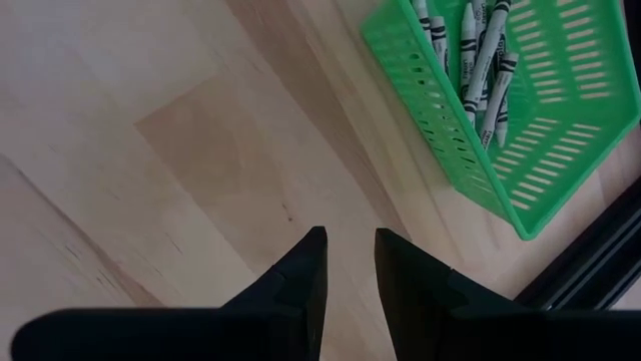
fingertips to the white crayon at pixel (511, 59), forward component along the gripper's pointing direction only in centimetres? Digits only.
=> 11.5
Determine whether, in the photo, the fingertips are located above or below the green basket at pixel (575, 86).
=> Below
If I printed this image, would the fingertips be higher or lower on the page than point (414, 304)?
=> Higher
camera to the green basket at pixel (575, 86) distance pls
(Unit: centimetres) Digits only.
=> 20.6
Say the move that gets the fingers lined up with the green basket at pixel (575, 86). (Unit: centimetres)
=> 15.0 to the right and 4.1 up
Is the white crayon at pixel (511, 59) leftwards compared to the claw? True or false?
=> False
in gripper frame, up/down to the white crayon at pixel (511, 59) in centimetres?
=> 5.6 up
